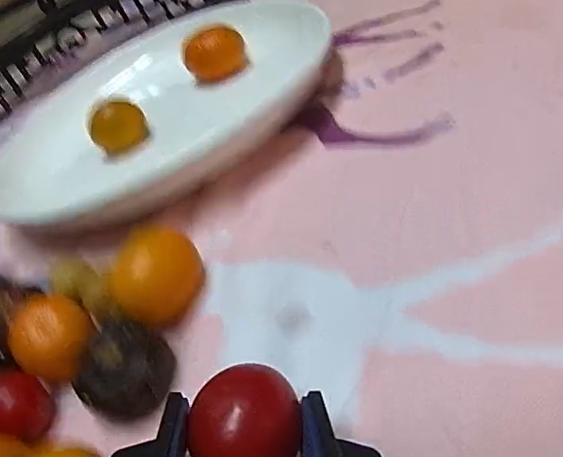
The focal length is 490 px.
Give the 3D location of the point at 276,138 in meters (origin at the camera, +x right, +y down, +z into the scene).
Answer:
(-0.003, -0.050, 0.268)

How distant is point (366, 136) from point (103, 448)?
0.187 meters

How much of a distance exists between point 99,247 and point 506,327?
20.4 cm

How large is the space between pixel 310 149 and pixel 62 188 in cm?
17.5

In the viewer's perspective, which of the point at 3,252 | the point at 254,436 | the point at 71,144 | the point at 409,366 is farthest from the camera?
the point at 71,144

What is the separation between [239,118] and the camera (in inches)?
8.67

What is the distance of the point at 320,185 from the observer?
22.8 cm

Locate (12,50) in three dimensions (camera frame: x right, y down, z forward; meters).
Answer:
(-0.303, -0.215, 0.479)

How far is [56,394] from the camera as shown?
190 mm

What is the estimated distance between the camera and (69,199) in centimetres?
29.4

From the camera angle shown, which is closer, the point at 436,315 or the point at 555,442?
the point at 555,442

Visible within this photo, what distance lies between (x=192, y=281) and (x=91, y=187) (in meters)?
0.142

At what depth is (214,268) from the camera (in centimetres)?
21.0

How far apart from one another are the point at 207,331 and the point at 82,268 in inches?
2.88

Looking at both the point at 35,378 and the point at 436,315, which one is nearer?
the point at 436,315

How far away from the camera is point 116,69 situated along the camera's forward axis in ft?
1.322

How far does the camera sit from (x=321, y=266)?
190mm

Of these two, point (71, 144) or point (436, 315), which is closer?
point (436, 315)

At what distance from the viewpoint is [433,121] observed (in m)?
0.232

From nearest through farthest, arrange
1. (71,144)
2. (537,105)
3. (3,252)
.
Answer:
(537,105), (3,252), (71,144)

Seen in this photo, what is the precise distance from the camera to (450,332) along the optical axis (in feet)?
0.494

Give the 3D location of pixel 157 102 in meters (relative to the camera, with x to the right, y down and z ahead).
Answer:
(-0.094, -0.098, 0.360)

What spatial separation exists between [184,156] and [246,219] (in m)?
0.041
